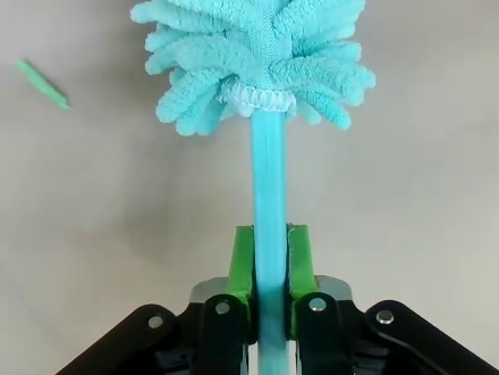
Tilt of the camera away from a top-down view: 19°
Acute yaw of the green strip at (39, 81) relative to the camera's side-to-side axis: 44°
